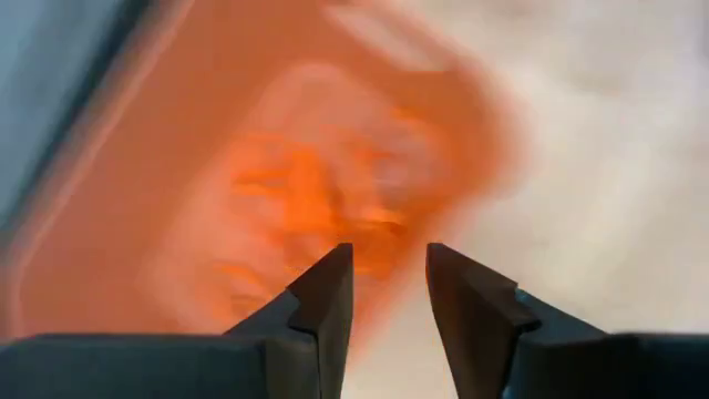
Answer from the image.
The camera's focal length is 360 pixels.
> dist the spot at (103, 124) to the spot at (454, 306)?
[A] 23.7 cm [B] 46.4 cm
A
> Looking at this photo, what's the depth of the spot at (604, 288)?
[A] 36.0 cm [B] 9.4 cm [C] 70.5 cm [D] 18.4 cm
D
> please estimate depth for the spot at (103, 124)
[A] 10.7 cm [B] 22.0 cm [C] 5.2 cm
B
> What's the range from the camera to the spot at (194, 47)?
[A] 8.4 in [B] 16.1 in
A
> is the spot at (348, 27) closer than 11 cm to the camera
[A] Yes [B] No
B
